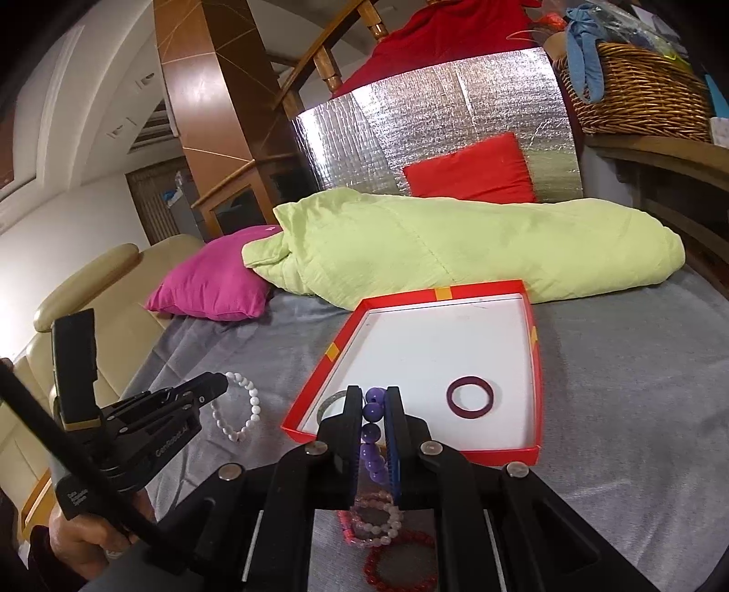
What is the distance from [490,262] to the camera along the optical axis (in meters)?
0.376

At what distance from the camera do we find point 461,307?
39.7 cm

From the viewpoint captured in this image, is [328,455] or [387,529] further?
[387,529]

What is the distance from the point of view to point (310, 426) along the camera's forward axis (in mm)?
309

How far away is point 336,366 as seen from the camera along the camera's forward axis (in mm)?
388

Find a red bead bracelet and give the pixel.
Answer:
(410, 569)

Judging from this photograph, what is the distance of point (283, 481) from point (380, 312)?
414 mm

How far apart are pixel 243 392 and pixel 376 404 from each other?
0.359 metres

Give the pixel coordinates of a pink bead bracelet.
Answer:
(387,528)

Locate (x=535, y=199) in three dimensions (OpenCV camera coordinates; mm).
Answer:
(495, -365, 673)

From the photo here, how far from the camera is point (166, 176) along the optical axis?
3.334 m

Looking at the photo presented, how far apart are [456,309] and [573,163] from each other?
749mm

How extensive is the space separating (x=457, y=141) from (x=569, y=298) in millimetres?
714

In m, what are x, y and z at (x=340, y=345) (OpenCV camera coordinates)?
(-0.043, 0.036, 0.407)

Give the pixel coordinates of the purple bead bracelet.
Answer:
(372, 437)

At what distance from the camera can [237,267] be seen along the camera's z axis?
0.619 meters

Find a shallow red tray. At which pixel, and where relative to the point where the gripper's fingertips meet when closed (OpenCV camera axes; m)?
[536, 364], offset (0.164, 0.007, 0.111)

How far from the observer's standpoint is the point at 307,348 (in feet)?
1.517

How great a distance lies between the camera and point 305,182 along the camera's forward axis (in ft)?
3.420

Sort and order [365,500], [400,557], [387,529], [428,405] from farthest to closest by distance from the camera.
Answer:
1. [428,405]
2. [365,500]
3. [387,529]
4. [400,557]

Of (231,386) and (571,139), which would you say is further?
(571,139)
